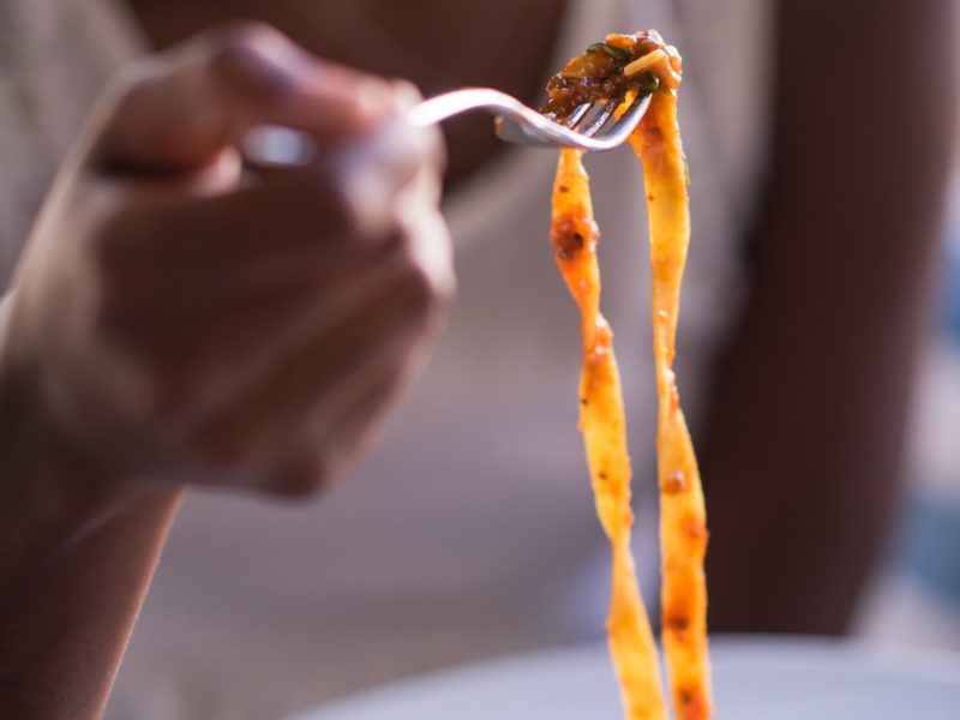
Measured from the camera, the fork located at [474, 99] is 42.9 cm away.
